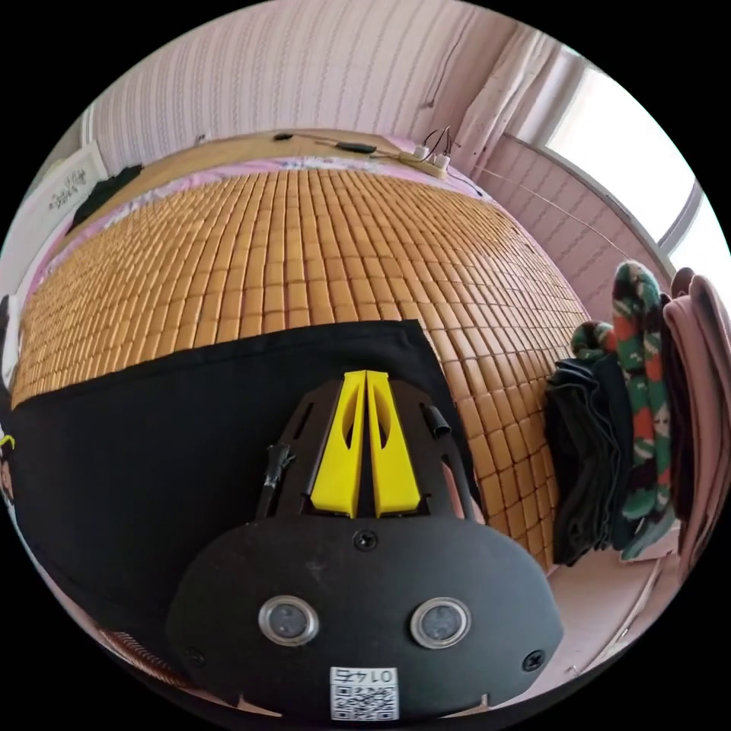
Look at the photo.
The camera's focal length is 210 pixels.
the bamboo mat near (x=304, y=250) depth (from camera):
0.19 metres.
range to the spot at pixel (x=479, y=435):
0.15 metres.
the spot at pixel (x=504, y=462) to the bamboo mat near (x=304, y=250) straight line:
0.27 metres.
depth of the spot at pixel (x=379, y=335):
0.17 metres.
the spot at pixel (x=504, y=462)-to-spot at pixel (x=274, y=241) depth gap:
0.05 metres.
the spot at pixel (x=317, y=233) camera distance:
0.21 metres.
